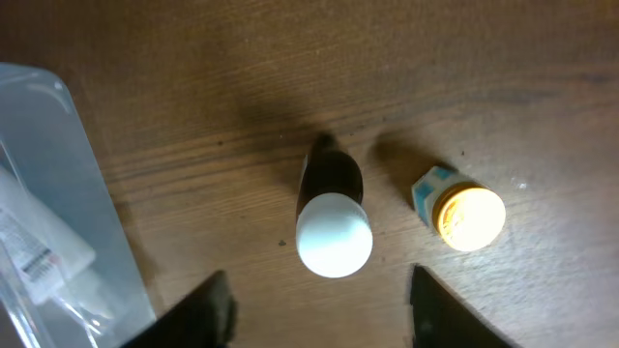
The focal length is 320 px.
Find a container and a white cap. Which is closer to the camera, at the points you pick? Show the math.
Container: pixel (458, 207), depth ≈ 18.0 cm
White cap: pixel (334, 232), depth ≈ 11.9 cm
Comparison: 11.9 < 18.0
Answer: white cap
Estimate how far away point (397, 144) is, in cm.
22.2
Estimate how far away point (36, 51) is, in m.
0.213
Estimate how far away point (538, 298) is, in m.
0.249
